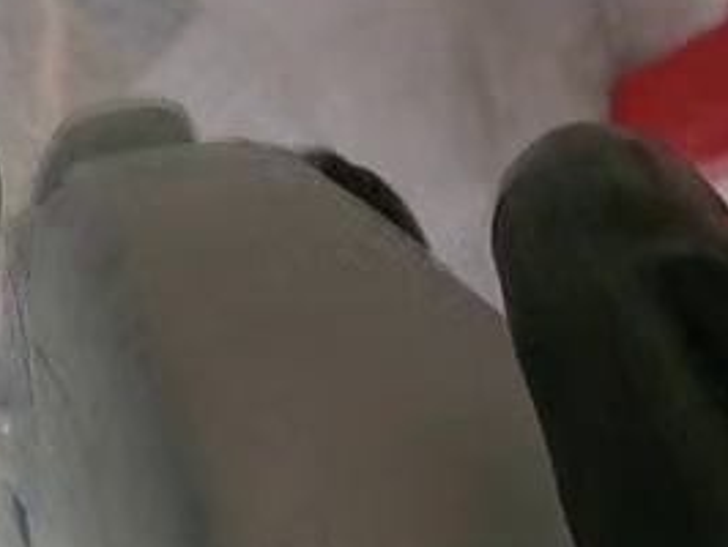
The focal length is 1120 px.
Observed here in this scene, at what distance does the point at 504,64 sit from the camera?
0.61 meters

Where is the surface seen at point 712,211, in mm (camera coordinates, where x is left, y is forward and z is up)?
(-25, 87, 5)

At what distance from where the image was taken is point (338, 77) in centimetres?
58.9

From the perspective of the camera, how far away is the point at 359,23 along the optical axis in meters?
0.59

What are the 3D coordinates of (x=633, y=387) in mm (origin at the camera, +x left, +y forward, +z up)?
(-17, 78, -7)

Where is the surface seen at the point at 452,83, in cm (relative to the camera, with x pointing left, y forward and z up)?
(-4.7, 60.6, 10.3)

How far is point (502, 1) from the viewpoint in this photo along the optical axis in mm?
614

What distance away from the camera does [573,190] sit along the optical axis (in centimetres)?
9.2

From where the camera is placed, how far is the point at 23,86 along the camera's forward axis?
545 millimetres

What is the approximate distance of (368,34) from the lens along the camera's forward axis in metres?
0.59

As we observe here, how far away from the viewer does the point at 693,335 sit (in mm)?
75

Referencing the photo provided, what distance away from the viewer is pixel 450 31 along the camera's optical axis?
606 mm
